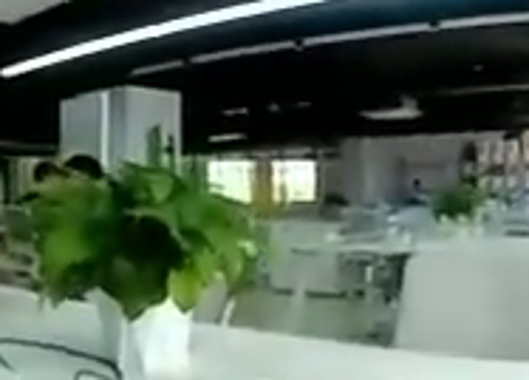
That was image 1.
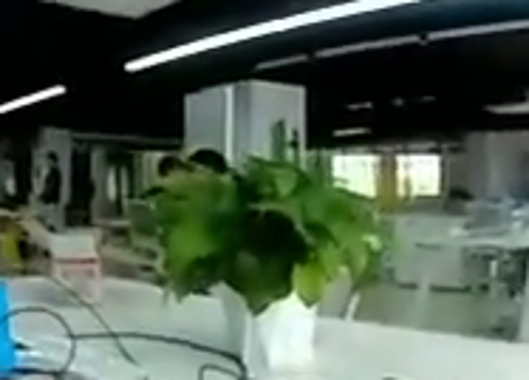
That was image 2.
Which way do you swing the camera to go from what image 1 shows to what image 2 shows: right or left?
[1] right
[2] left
[2]

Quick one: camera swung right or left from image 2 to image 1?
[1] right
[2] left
[1]

